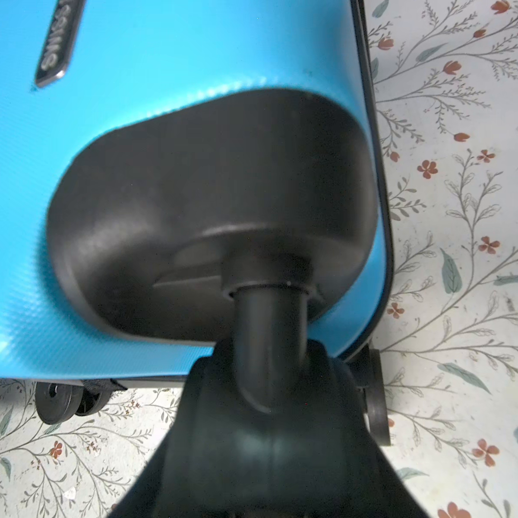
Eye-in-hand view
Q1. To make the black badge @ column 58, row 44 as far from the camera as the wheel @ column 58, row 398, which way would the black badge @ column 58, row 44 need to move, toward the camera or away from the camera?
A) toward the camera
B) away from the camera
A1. B)

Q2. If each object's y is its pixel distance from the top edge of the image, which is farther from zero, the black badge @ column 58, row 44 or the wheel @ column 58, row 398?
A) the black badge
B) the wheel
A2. B)

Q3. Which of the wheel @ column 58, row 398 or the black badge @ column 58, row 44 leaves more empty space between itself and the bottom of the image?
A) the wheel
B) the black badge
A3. B)

